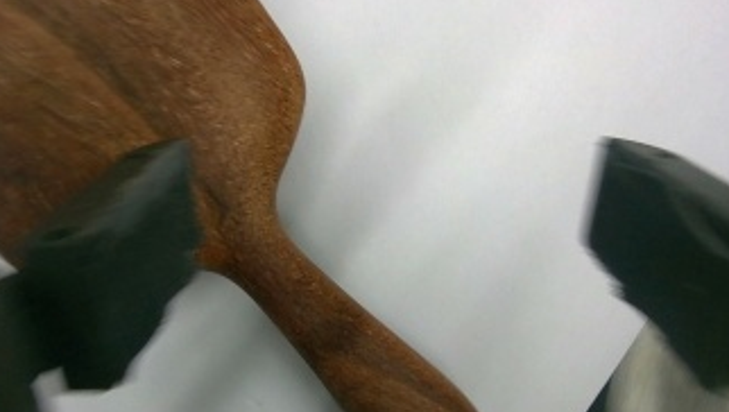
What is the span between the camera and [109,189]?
7.5 cm

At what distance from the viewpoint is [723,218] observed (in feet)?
0.224

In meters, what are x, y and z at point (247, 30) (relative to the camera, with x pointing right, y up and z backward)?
(-0.025, 0.037, -0.102)

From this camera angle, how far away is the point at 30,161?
0.295 feet

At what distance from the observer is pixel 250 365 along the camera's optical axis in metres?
0.147

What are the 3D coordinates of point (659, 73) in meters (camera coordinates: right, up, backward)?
(0.113, 0.051, -0.185)

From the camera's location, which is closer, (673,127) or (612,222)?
(612,222)

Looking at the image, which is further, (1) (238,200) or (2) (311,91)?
(2) (311,91)

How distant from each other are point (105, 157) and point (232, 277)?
3.7cm

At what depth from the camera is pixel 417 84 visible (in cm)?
16.0

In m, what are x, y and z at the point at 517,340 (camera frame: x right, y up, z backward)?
(0.053, -0.046, -0.171)

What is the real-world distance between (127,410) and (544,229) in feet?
0.469

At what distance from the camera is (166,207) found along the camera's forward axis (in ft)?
0.263

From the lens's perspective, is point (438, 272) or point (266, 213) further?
point (438, 272)

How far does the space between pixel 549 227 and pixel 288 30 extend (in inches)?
4.36

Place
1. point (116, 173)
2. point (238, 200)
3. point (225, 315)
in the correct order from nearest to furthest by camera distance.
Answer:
point (116, 173) → point (238, 200) → point (225, 315)

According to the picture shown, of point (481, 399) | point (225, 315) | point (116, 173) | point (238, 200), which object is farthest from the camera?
point (481, 399)

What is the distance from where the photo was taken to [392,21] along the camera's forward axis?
0.517 ft

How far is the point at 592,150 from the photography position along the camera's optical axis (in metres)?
0.178

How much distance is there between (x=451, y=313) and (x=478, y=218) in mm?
33

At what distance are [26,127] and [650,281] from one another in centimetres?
11.1

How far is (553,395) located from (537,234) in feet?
0.188

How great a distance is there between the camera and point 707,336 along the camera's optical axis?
0.225 feet
